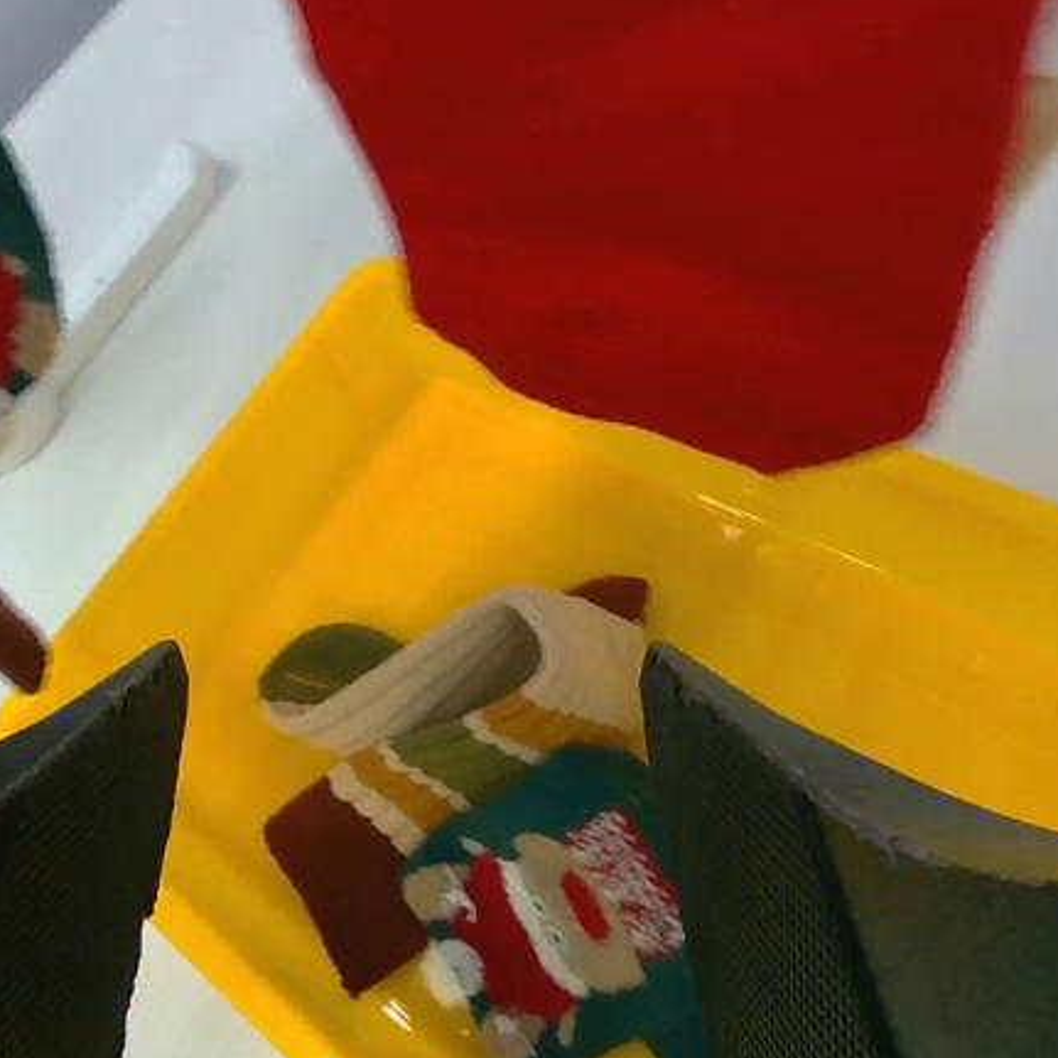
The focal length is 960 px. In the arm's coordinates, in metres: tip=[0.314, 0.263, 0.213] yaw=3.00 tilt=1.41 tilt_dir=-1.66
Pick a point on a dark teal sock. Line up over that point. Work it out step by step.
Dark teal sock: pixel (570, 911)
Going straight down, the gripper lands at: (590, 876)
Error right in the image ≈ -0.008 m
Error up in the image ≈ -0.008 m
Image right, in the arm's axes = (cos(yaw), sin(yaw)) = (cos(3.00), sin(3.00)) = (-0.990, 0.141)
Image up, in the arm's axes = (-sin(yaw), cos(yaw)) = (-0.141, -0.990)
Move = error right × image right + error up × image up = -0.008 × (-0.990, 0.141) + (-0.008) × (-0.141, -0.990) = (0.009, 0.007) m
New position = tip + move = (0.314, 0.263) + (0.009, 0.007) = (0.323, 0.270) m
Distance to move = √(0.009² + 0.007²) = 0.011 m
Lined up before moving (within 0.02 m)? 0.011 < 0.02, so yes
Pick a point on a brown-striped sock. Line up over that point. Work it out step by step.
Brown-striped sock: pixel (452, 673)
Going straight down, the gripper lands at: (590, 876)
Error right in the image ≈ -0.033 m
Error up in the image ≈ 0.058 m
Image right, in the arm's axes = (cos(yaw), sin(yaw)) = (cos(3.00), sin(3.00)) = (-0.990, 0.141)
Image up, in the arm's axes = (-sin(yaw), cos(yaw)) = (-0.141, -0.990)
Move = error right × image right + error up × image up = -0.033 × (-0.990, 0.141) + 0.058 × (-0.141, -0.990) = (0.024, -0.062) m
New position = tip + move = (0.314, 0.263) + (0.024, -0.062) = (0.338, 0.201) m
Distance to move = √(0.024² + (-0.062)²) = 0.066 m
Lined up before moving (within 0.02 m)? 0.066 ≥ 0.02, so no
